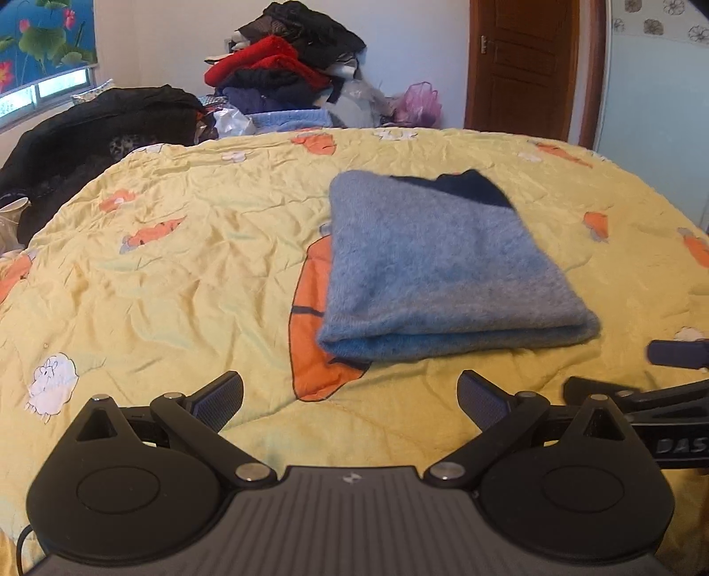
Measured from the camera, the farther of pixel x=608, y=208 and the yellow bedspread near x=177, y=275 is pixel x=608, y=208.
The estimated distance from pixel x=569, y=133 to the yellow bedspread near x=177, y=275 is 115.9 inches.
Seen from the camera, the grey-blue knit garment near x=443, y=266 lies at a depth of 10.2 inches.
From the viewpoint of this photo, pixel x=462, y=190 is 14.2 inches away.
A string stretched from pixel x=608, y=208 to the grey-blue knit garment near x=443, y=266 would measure 17.0 inches.
